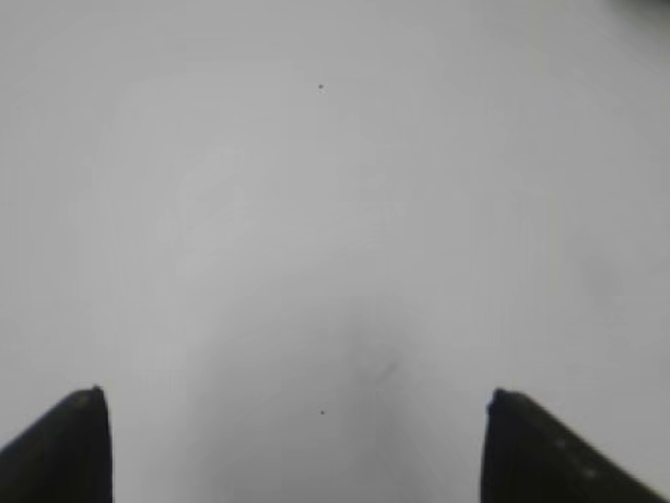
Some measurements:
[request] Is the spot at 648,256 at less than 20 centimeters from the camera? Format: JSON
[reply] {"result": false}
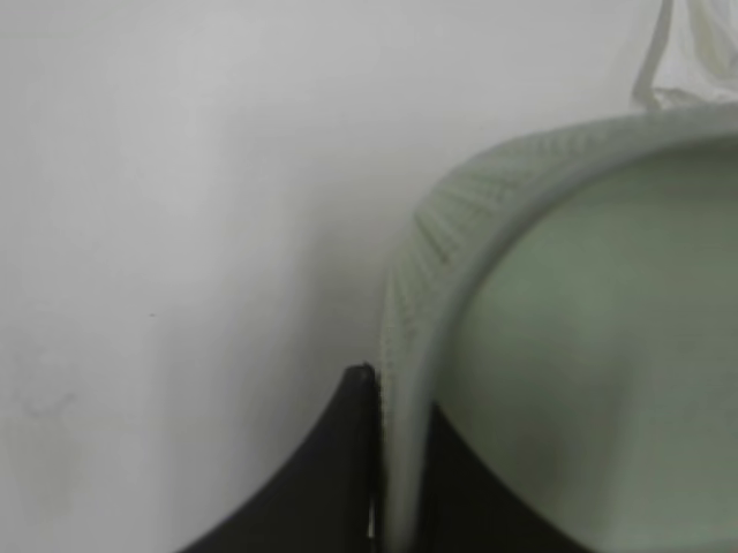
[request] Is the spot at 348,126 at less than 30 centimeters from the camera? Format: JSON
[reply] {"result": true}
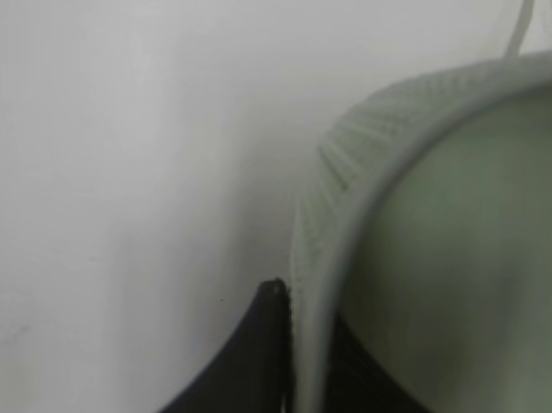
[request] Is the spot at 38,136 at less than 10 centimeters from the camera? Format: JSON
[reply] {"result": false}
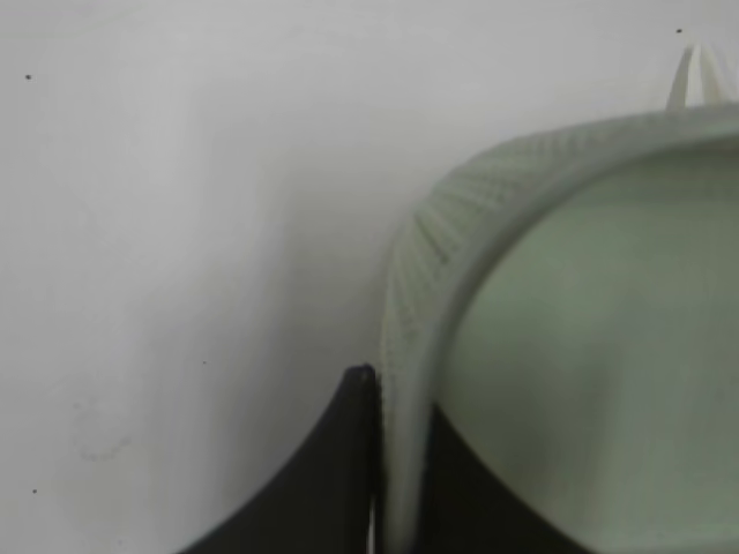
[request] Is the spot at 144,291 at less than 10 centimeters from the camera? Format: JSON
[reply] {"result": false}
